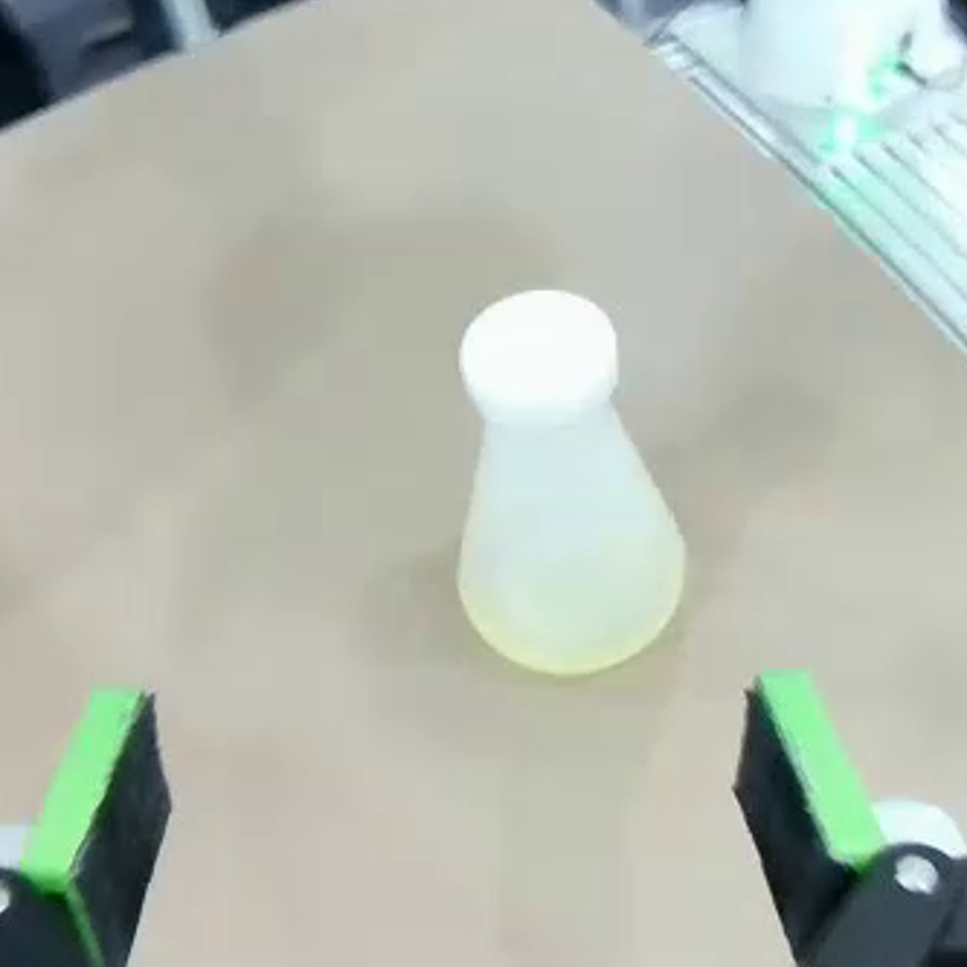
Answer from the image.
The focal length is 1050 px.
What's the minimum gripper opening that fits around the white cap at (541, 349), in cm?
5.3 cm
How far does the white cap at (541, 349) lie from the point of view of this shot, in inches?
13.9 in
